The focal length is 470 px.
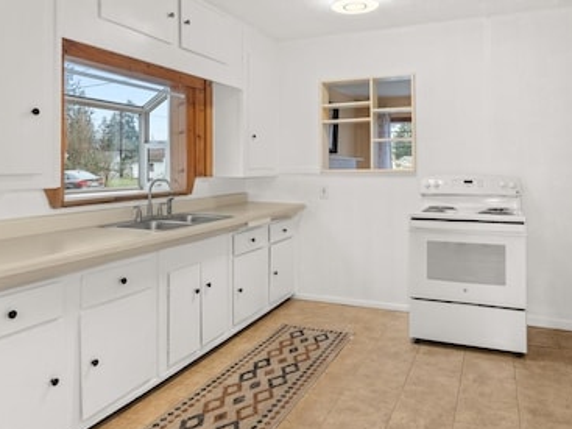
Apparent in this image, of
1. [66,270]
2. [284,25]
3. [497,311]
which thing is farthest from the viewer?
[284,25]

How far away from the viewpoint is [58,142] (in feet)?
7.06

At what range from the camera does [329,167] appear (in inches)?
165

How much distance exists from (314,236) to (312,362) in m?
1.45

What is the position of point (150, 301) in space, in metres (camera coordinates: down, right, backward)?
(0.45, -0.72, -2.56)

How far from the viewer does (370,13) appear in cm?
338

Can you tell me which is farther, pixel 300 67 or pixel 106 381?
pixel 300 67

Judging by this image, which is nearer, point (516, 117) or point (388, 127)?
point (516, 117)

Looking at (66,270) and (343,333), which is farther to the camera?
(343,333)

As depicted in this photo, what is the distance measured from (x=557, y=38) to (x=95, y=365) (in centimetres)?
364

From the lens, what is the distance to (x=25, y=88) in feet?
6.47

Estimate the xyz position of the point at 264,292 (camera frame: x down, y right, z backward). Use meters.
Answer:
(0.61, -0.17, -3.82)

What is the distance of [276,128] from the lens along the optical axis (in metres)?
4.24

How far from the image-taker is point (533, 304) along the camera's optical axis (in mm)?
3549

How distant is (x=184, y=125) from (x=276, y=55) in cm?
121

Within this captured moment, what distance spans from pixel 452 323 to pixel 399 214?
40.8 inches

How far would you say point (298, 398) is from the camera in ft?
8.44

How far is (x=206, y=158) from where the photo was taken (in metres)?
3.76

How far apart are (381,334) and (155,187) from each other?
194 centimetres

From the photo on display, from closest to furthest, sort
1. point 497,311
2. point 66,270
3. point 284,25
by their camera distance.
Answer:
point 66,270 → point 497,311 → point 284,25

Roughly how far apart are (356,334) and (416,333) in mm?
441

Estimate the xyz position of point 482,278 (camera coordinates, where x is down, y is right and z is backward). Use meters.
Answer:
(0.42, 1.31, -3.11)

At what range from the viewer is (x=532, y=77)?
11.1 feet
